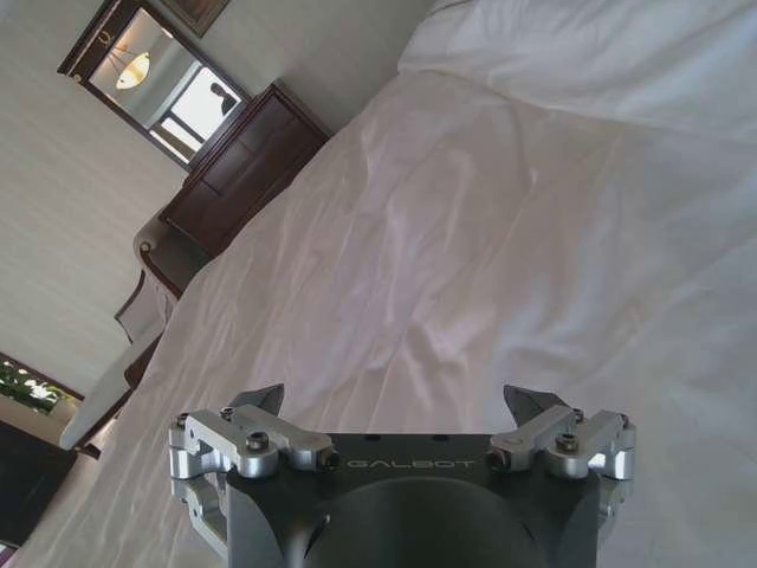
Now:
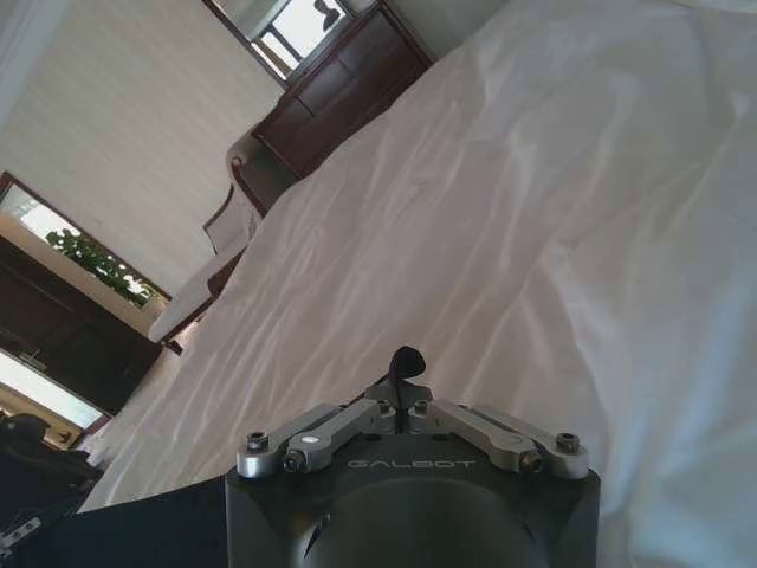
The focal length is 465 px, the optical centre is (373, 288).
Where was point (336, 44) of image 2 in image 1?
[235, 127]
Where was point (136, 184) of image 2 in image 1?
[35, 280]
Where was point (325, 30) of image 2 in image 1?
[224, 114]
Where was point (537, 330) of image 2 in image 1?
[416, 370]
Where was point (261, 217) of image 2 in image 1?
[177, 298]
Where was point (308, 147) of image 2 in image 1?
[218, 225]
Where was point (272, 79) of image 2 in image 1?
[175, 164]
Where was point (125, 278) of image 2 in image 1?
[27, 384]
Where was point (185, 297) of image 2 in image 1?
[99, 394]
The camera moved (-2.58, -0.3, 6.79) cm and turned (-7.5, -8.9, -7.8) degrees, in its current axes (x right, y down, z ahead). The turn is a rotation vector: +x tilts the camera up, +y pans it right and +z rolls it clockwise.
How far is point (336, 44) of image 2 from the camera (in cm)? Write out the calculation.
Match in image 1: (235, 127)
Lens distortion: small
Without the rotation = (235, 127) rotated by (7.5, 8.9, 7.8) degrees = (333, 48)
Parallax in y = 48 - 44 = 4 px, too small to triangulate
Depth by eye ≈ 268.6 cm
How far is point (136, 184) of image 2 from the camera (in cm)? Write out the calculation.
Match in image 1: (35, 280)
Lens distortion: small
Without the rotation = (35, 280) rotated by (7.5, 8.9, 7.8) degrees = (138, 184)
Parallax in x = 138 - 136 = 2 px, too small to triangulate
Depth by eye ≈ 387.3 cm
